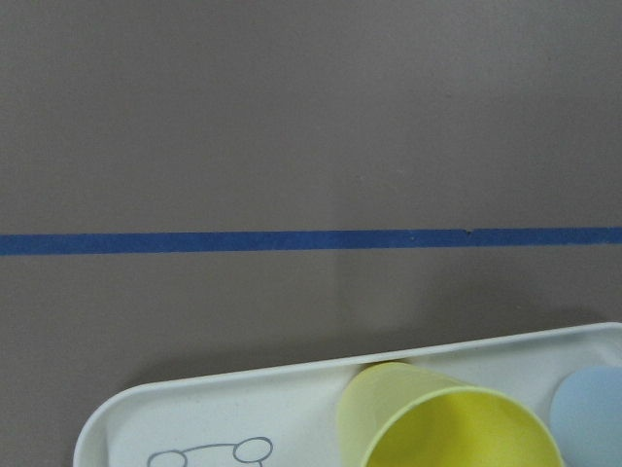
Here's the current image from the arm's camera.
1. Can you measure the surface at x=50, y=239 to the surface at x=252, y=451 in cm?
Going straight from the surface at x=50, y=239 to the surface at x=252, y=451 covers 14.2 centimeters.
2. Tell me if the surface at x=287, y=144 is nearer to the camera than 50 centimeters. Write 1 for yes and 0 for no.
1
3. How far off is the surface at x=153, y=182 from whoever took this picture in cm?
The surface at x=153, y=182 has a depth from the camera of 22.5 centimeters.
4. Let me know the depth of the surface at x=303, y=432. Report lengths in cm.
The z-distance from the camera to the surface at x=303, y=432 is 22.6 centimeters.
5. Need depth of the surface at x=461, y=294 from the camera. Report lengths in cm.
From the look of it, the surface at x=461, y=294 is 24.4 centimeters from the camera.
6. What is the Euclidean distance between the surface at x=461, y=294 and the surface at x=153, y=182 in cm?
The actual distance between the surface at x=461, y=294 and the surface at x=153, y=182 is close to 17.1 centimeters.
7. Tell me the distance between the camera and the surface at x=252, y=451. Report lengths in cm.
In this image, the depth of the surface at x=252, y=451 is roughly 22.2 centimeters.
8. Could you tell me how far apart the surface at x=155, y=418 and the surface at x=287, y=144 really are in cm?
The surface at x=287, y=144 lies at a distance from the surface at x=155, y=418 of about 15.0 centimeters.
